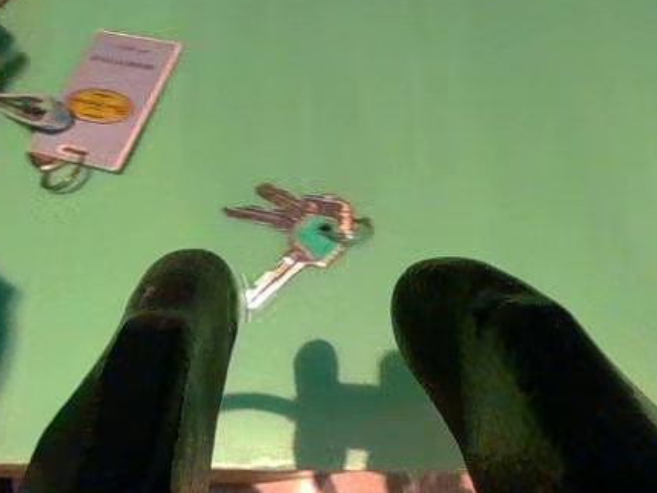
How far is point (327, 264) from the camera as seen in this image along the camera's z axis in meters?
0.243

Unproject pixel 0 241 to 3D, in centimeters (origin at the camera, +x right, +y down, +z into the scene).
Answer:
(-14.4, -0.2, 25.8)

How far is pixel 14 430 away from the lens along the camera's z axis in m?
0.230

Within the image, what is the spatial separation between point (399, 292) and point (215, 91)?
0.201 meters

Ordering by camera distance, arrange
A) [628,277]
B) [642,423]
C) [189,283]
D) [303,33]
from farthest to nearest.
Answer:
[303,33] > [628,277] > [189,283] > [642,423]

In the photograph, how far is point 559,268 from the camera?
0.238 meters

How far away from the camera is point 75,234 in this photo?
0.258 meters

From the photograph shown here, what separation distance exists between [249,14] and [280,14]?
0.015 meters

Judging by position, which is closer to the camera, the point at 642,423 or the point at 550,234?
the point at 642,423

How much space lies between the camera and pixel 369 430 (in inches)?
8.78

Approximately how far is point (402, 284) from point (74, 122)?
0.226 m

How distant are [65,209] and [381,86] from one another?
5.89 inches

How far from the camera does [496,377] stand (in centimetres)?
7.6

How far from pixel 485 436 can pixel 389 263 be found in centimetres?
16.3

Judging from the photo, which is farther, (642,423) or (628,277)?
(628,277)

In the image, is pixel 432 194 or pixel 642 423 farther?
pixel 432 194

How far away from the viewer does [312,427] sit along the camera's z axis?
0.737ft

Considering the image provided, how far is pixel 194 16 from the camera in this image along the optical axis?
0.300 metres

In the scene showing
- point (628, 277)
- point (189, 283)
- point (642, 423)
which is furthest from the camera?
point (628, 277)

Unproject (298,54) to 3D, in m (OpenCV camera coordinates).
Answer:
(-0.014, -0.089, 0.285)

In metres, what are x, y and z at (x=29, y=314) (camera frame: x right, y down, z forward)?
(-0.124, 0.028, 0.245)

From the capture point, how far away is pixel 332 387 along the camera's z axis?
0.750ft

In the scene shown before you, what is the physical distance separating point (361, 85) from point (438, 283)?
0.197 metres
